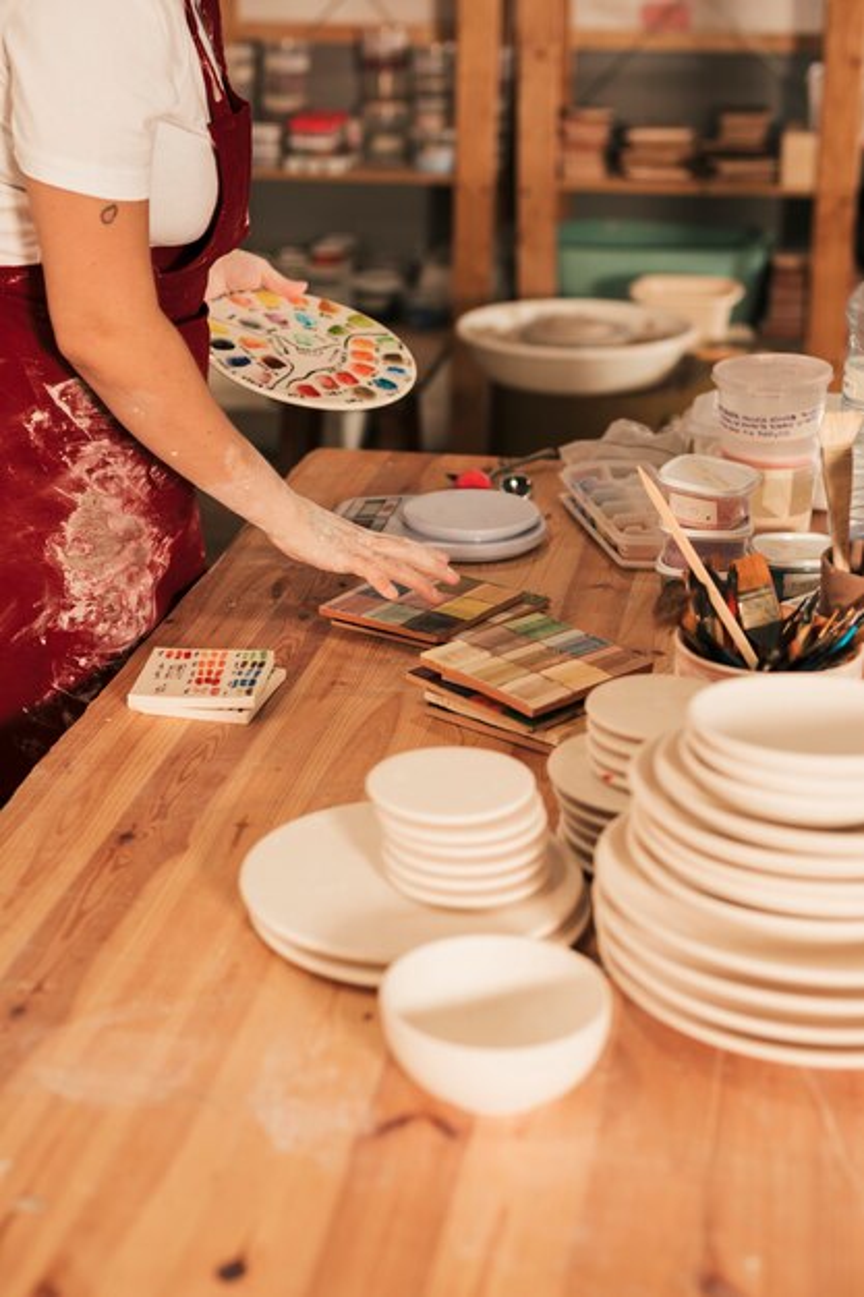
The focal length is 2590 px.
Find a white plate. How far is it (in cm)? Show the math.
Position in the image: (361, 902)
Edges: (241, 877), (572, 910)
Size in pixels = sqrt((572 - 241)**2 + (910 - 877)**2) = 333 px
True size ~ 28.2 cm
Distance from the camera = focal length * true size / size in pixels = 2590 * 28.2 / 333 = 219.3 cm
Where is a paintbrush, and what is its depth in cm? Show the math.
Position in the image: (699, 570)
Edges: (637, 465), (755, 668)
Size in pixels = sqrt((755 - 637)**2 + (668 - 465)**2) = 235 px
True size ~ 21.3 cm
Distance from the camera = focal length * true size / size in pixels = 2590 * 21.3 / 235 = 234.8 cm
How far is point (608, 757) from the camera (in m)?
2.247
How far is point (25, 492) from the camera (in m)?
2.789
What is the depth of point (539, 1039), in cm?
202.2
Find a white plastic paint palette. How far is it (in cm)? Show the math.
Position in the image: (307, 351)
Edges: (210, 326), (415, 378)
Size in pixels = sqrt((415 - 210)**2 + (378 - 326)**2) = 211 px
True size ~ 25.0 cm
Distance from the camera = focal length * true size / size in pixels = 2590 * 25.0 / 211 = 306.9 cm
